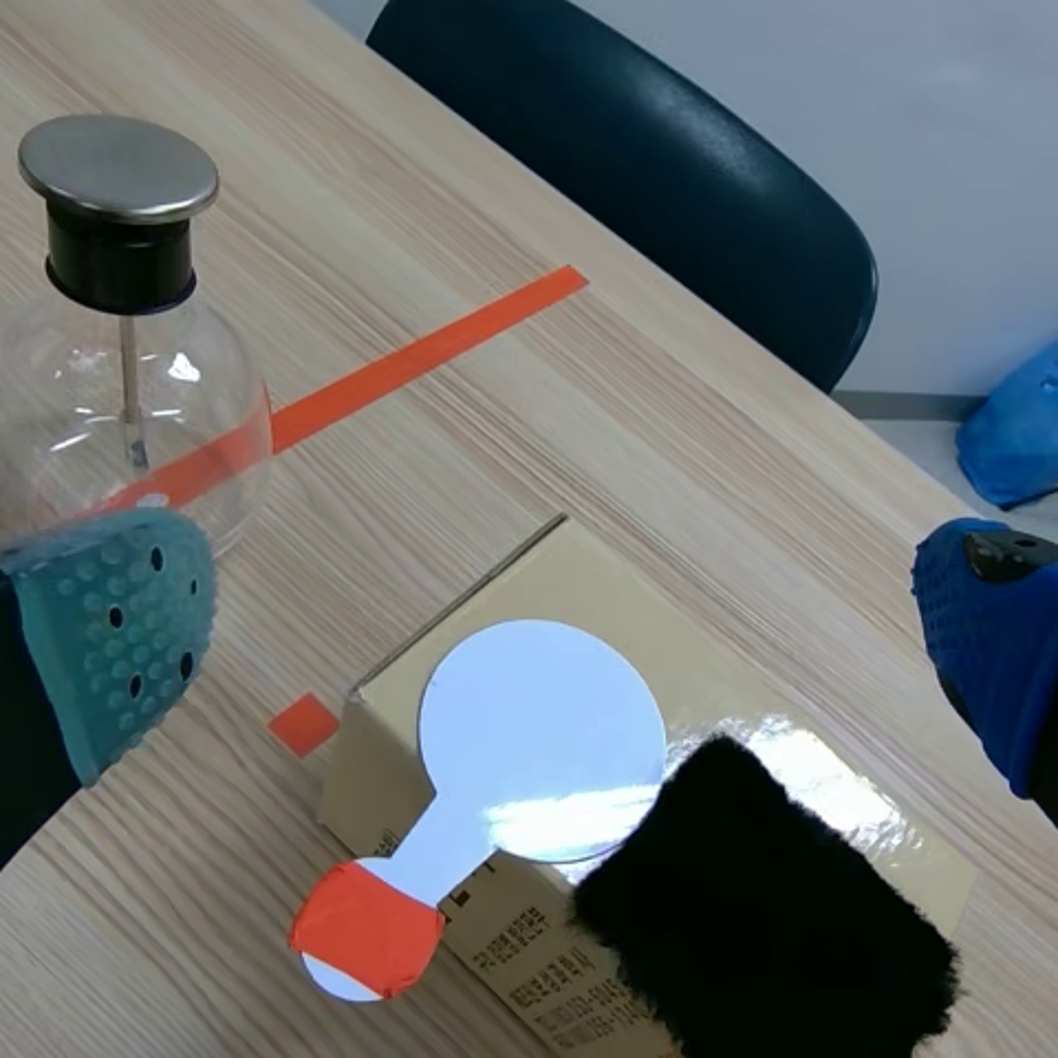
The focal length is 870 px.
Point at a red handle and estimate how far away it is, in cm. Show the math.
Location: (371, 926)
Opposite edges: (308, 897), (428, 962)
Apparent size = sqrt((428 - 308)^2 + (962 - 897)^2) = 136 px
Actual size ≈ 3.1 cm
Depth = focal length * actual size / apparent size = 870 * 3.1 / 136 = 19.8 cm
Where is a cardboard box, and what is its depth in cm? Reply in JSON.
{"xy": [477, 904], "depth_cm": 24.9}
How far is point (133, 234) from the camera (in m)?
0.24
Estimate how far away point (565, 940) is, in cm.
22.4
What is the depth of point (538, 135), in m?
0.63
